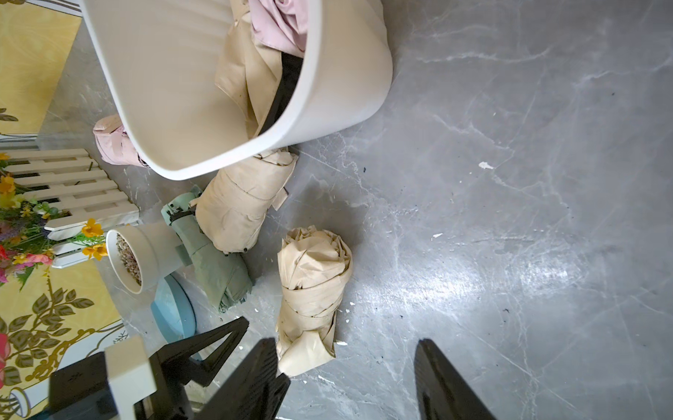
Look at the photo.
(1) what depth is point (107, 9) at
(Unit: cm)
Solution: 16.2 cm.
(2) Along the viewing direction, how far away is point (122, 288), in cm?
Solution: 64.0 cm.
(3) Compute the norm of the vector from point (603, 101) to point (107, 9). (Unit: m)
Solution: 0.320 m.
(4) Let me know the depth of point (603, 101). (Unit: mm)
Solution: 155 mm.
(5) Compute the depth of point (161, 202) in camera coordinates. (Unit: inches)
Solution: 17.4 in.
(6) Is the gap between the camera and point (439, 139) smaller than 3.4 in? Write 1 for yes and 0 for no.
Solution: 0
